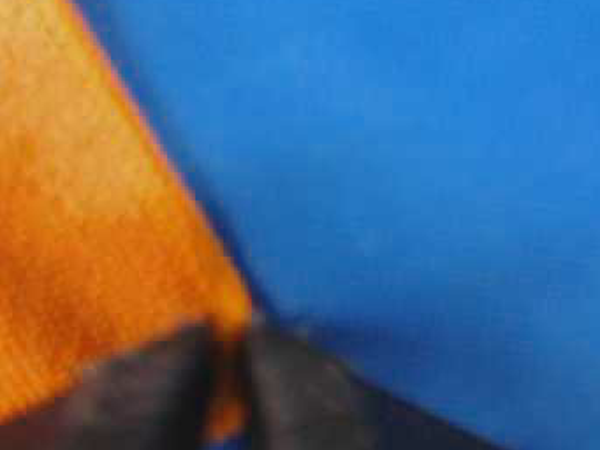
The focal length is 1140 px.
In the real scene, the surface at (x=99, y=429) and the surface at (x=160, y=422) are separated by 0.6 cm, point to point.
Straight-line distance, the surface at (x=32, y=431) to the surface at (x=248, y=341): 4.2 cm.
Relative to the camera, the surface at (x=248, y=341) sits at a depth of 13.9 cm.
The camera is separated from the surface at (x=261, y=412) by 11.5 cm.
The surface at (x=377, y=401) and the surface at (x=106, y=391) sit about 2.8 cm from each other.
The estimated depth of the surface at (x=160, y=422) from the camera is 10.6 cm.
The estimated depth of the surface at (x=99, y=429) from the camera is 10.3 cm.
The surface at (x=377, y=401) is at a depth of 11.3 cm.
